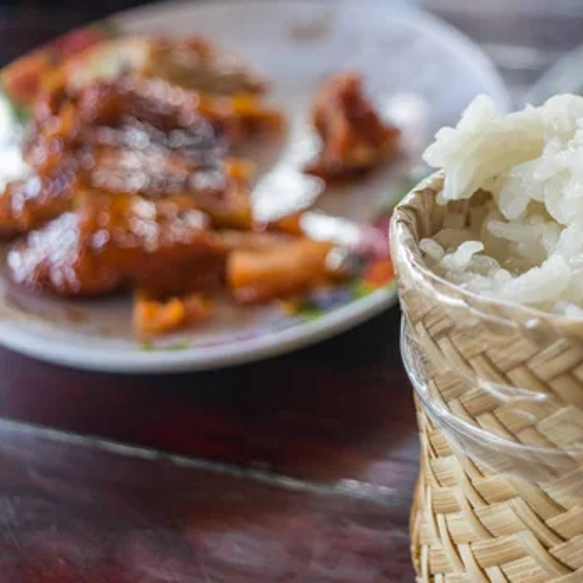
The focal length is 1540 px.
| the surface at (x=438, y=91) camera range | 690 mm |
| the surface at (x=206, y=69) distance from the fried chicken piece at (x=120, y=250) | 202 mm |
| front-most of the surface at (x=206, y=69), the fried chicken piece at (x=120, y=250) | the fried chicken piece at (x=120, y=250) |
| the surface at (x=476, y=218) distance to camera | 359 mm |
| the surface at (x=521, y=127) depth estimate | 349 mm |
